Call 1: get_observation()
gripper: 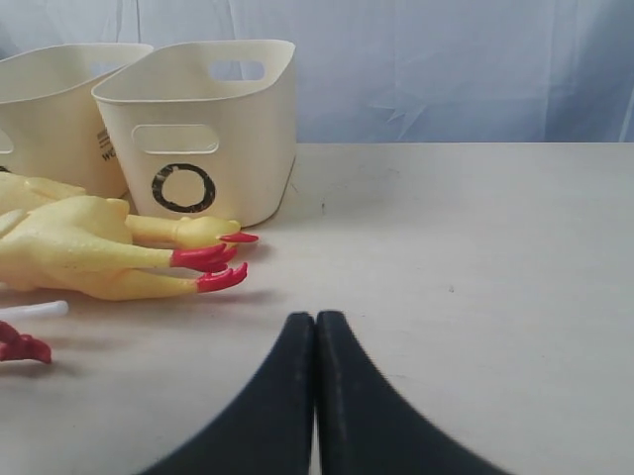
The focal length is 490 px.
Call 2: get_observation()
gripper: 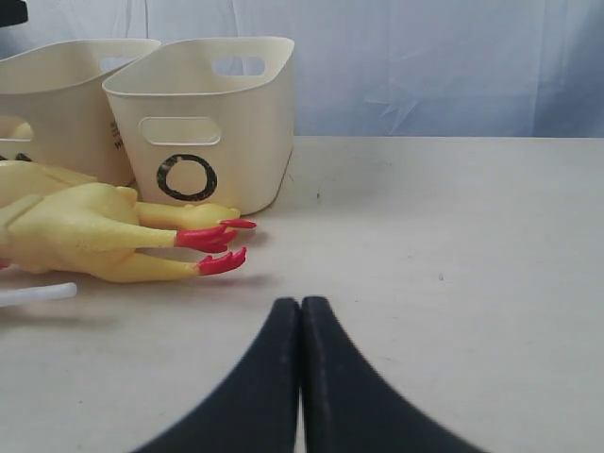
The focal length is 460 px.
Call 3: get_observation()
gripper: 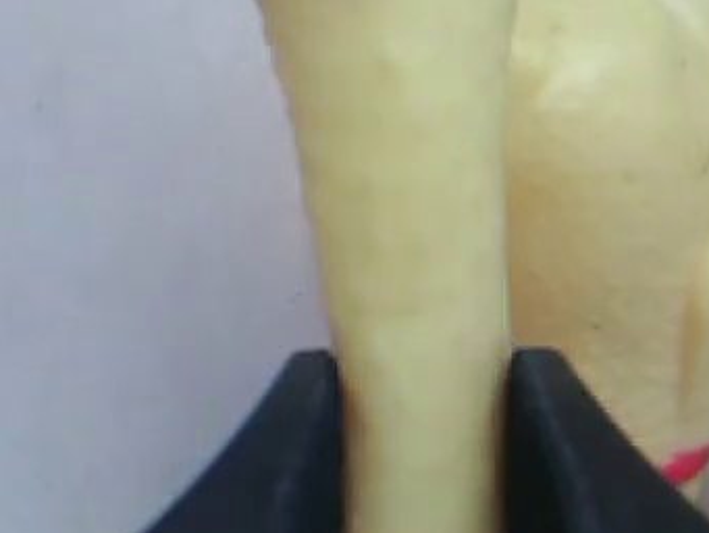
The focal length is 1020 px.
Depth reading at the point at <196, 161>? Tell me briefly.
Estimated at 24.6 centimetres.
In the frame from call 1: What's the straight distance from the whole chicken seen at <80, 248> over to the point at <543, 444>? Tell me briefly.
roughly 34.6 centimetres
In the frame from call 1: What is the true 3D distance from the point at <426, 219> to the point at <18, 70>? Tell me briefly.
approx 54.3 centimetres
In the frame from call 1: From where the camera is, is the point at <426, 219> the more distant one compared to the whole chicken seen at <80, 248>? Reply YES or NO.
YES.
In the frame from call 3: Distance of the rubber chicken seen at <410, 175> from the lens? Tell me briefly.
About 9.8 centimetres from the camera.
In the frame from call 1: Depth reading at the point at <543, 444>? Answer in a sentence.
I'd say 29.7 centimetres.
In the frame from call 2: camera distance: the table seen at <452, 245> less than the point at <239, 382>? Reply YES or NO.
NO.
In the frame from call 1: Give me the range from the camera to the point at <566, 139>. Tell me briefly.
Looks like 77.1 centimetres.
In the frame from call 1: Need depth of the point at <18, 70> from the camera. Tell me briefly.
62.9 centimetres or so.
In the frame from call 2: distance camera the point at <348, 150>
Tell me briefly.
About 65.9 centimetres.
